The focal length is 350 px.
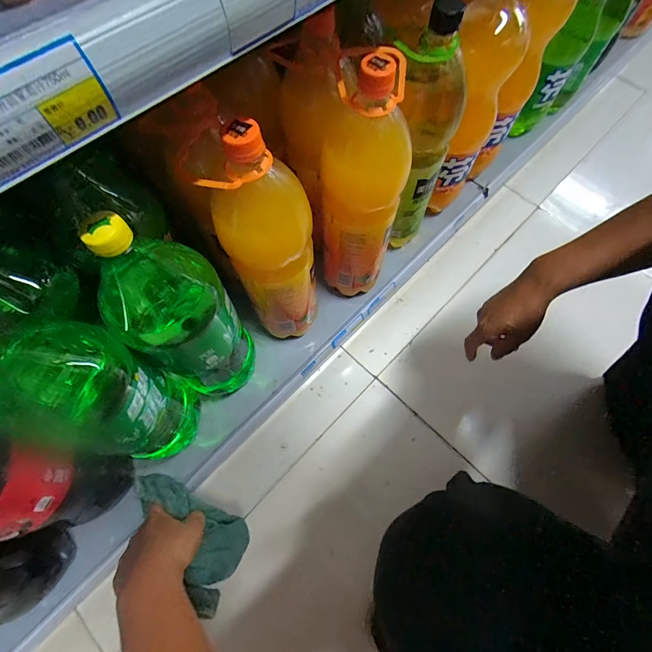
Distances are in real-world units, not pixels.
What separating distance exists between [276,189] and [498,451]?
570 millimetres

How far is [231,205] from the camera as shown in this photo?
11.40 inches

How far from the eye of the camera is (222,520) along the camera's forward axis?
1.439 feet

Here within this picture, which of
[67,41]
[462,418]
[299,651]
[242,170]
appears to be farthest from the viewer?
[462,418]

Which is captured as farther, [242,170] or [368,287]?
[368,287]

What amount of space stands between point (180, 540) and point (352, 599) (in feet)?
1.076

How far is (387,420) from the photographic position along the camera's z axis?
0.640 m

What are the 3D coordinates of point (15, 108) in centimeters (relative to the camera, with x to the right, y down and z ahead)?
(-13.1, -9.1, 14.5)

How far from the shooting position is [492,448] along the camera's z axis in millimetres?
608

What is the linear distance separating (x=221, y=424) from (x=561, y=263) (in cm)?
48.0

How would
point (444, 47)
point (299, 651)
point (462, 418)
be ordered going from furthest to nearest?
1. point (462, 418)
2. point (299, 651)
3. point (444, 47)

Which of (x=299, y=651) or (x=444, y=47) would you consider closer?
(x=444, y=47)

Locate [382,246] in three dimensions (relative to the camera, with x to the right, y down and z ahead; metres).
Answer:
(0.075, -0.106, 0.461)

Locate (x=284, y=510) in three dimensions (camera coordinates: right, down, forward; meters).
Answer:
(-0.071, 0.317, 0.594)

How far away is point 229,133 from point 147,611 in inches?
15.58

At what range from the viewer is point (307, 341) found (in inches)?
21.54

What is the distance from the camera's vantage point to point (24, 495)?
0.972ft

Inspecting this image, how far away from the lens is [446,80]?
36.2 centimetres

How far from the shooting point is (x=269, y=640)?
0.505 m

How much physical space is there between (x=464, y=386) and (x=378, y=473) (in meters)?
0.232

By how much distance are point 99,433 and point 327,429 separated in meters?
0.379

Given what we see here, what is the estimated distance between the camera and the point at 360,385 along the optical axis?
2.174 ft

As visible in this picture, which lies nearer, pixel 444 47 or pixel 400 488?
pixel 444 47
